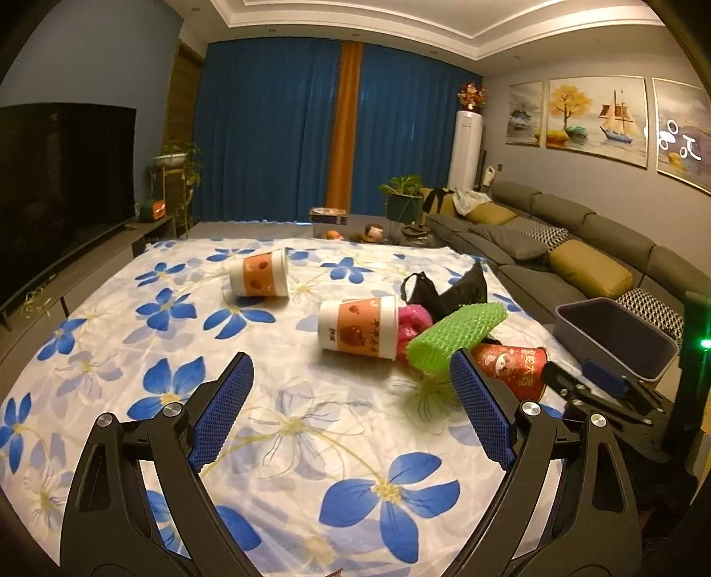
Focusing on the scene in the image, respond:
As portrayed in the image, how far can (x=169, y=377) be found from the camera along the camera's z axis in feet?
0.695

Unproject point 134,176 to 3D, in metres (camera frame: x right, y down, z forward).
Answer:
(-1.717, -0.832, 1.489)

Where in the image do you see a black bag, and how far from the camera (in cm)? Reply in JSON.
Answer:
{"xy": [453, 292], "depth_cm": 35.6}

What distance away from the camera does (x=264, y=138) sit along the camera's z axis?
270.1 centimetres

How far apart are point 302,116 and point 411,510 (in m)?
3.329

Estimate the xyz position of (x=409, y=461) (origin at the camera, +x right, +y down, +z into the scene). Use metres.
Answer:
(0.044, 0.140, 0.175)

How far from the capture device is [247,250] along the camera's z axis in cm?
53.1

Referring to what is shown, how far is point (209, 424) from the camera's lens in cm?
6.8

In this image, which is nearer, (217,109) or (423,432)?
(423,432)

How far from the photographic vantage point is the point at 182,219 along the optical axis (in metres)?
1.974

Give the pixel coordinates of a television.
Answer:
[61, 187]

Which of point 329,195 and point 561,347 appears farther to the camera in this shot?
point 329,195

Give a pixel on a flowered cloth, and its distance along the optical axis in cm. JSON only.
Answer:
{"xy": [276, 435], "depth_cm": 18.6}

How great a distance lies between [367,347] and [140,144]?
2.402 m

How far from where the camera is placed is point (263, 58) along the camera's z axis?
2.255m

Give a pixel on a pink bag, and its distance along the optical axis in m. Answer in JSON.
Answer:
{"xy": [413, 320], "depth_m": 0.273}

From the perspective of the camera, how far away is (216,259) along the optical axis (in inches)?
18.85

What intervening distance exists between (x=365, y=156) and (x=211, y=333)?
3.123m

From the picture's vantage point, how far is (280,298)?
0.378m

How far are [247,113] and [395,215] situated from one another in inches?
96.86

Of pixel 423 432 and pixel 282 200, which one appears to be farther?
pixel 282 200
